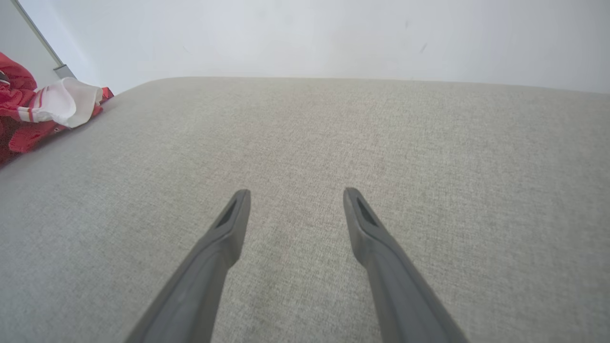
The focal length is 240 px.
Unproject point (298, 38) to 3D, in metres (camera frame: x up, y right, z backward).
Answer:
(0.313, -0.014, -0.477)

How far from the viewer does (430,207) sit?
14.0cm

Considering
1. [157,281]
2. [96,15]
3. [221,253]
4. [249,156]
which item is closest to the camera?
[221,253]

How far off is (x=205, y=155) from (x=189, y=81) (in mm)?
264

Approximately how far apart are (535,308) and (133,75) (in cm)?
104.2

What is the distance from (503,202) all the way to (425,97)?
0.496 feet

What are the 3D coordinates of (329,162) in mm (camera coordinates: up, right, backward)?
(21, 18, -182)

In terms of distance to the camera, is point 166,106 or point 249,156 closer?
point 249,156

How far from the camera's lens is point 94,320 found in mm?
131

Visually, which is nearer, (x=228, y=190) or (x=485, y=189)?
(x=485, y=189)

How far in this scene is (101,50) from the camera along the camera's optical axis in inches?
28.95

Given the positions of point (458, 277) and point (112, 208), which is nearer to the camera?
point (458, 277)

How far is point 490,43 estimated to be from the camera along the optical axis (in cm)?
35.8

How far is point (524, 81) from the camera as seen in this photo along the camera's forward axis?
1.205ft

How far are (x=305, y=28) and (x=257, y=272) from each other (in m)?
0.494

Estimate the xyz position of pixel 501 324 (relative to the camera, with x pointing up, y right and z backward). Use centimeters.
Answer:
(-5.9, 8.5, -9.6)

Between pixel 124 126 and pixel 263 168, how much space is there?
0.799ft

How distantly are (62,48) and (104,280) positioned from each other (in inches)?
43.25

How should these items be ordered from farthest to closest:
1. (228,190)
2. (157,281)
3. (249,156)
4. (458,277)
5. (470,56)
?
1. (470,56)
2. (249,156)
3. (228,190)
4. (157,281)
5. (458,277)

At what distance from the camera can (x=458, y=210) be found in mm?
136

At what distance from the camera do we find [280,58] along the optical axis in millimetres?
521

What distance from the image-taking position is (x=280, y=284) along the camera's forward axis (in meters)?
0.124

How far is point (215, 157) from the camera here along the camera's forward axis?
21.1 cm
